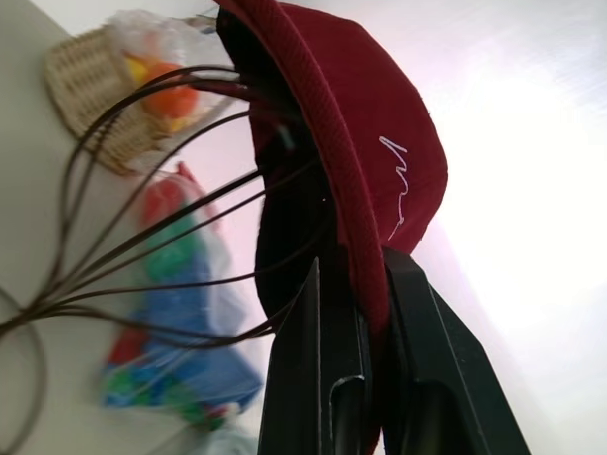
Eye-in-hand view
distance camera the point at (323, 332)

It's about 63 millimetres away.

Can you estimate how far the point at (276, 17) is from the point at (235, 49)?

Roughly 68 millimetres.

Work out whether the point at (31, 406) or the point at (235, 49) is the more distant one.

The point at (31, 406), it's more distant.

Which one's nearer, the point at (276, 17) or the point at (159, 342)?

The point at (276, 17) is nearer.

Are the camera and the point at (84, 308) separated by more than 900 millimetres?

Nope.

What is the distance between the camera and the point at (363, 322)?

I'd say 66 millimetres.

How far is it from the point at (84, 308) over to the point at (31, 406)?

~116 millimetres

